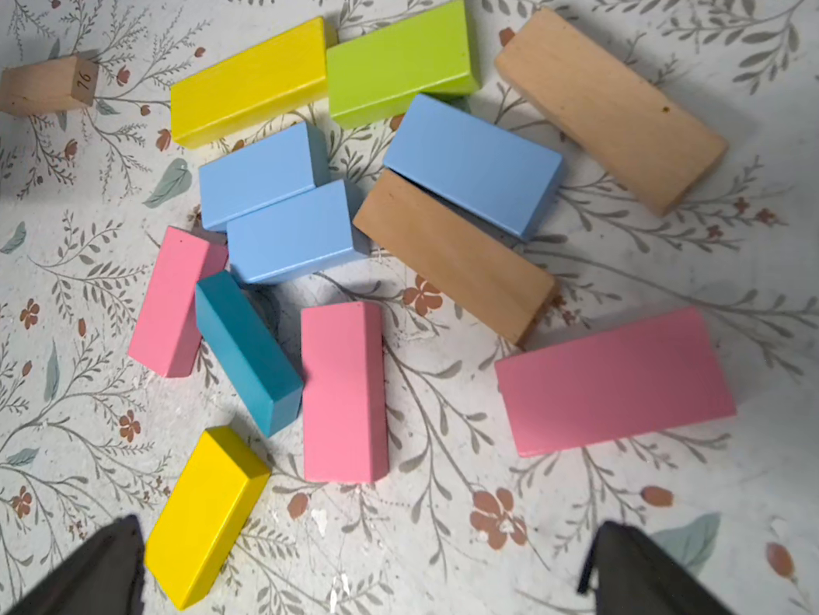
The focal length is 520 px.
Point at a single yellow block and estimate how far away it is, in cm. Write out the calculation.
Pixel: (207, 513)
Opposite edges: (169, 500), (239, 537)
Span in pixels = sqrt((239 - 169)**2 + (537 - 500)**2) = 79 px
Real span ~ 3.3 cm
Distance from the camera = focal length * real span / span in pixels = 520 * 3.3 / 79 = 21.7 cm
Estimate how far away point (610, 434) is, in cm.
15.3
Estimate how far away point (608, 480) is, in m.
0.164
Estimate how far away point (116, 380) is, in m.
0.266
